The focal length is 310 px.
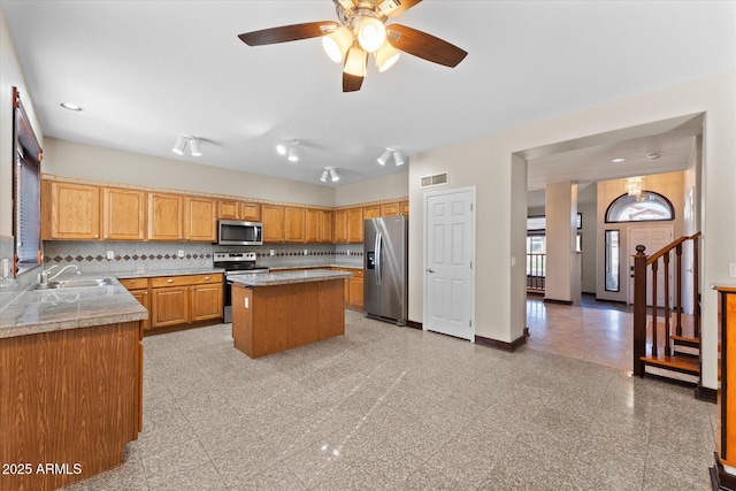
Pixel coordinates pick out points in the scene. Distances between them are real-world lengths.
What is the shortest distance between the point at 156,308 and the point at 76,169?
222 centimetres

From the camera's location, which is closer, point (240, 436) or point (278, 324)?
point (240, 436)

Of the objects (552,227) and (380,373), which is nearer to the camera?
(380,373)

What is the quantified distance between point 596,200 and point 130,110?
10649mm

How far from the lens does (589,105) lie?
313 centimetres

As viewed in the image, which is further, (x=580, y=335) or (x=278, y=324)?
(x=580, y=335)

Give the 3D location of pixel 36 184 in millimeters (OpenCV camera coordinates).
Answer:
(-3853, -708, 3562)

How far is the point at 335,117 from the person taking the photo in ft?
11.4

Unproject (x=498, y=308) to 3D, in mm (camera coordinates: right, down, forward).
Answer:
(1665, 807, 3912)

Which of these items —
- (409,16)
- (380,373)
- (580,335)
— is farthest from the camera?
(580,335)

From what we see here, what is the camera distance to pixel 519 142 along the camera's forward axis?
3727mm

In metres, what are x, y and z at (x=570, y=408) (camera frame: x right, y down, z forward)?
(1.63, 1.31, 2.47)

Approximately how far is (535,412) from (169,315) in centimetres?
475

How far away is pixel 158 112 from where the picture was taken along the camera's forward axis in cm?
330

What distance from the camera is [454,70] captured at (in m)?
2.52

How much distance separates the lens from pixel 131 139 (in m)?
4.15

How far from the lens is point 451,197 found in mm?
4398

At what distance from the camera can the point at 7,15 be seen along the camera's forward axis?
6.37 feet

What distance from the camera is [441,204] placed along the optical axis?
4539 mm

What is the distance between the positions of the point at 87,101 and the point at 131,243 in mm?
2342

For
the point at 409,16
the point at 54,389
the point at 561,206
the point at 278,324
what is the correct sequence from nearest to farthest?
1. the point at 54,389
2. the point at 409,16
3. the point at 278,324
4. the point at 561,206

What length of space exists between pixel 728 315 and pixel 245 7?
10.9ft

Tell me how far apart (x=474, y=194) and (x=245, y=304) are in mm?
3249
